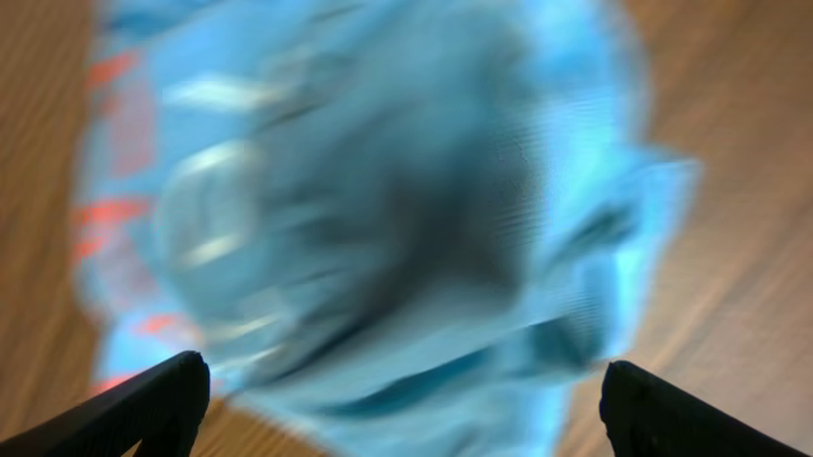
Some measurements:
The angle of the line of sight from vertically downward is 15 degrees.
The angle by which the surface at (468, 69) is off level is 1 degree.
